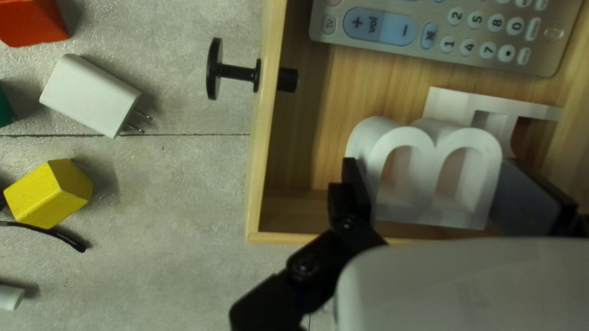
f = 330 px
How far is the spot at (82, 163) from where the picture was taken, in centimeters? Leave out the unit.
26.9
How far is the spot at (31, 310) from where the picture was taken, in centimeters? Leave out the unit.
30.2
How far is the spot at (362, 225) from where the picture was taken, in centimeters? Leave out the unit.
11.0
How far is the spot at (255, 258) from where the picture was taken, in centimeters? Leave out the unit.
33.6
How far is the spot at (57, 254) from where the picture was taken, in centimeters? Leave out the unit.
29.0
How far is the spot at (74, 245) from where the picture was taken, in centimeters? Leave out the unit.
28.4
